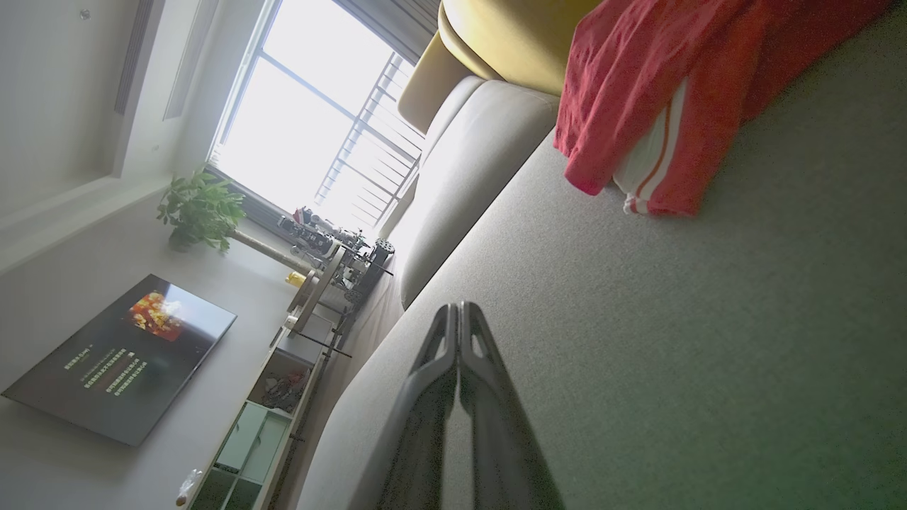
| the wall-mounted television seen at x=105, y=383 width | 75 cm. |
| the wall-mounted television seen at x=105, y=383 long side | 109 cm. |
| the wall-mounted television seen at x=105, y=383 z-depth | 208 cm. |
